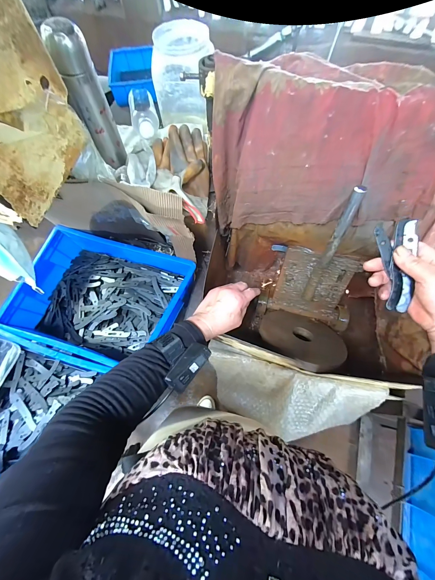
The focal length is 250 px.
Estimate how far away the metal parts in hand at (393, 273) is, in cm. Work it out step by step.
Opposite edges: (398, 221), (403, 313)
Real size ≈ 12.8 cm
Size in pixels = √((403 − 398)² + (313 − 221)²) = 92 px
Depth = focal length × real size / size in pixels = 250 × 12.8 / 92 = 34.8 cm
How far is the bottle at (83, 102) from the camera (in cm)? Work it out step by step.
Opposite edges: (53, 16), (118, 168)
Real size ≈ 31.3 cm
Size in pixels = √((118 − 53)² + (168 − 16)²) = 165 px
Depth = focal length × real size / size in pixels = 250 × 31.3 / 165 = 47.4 cm
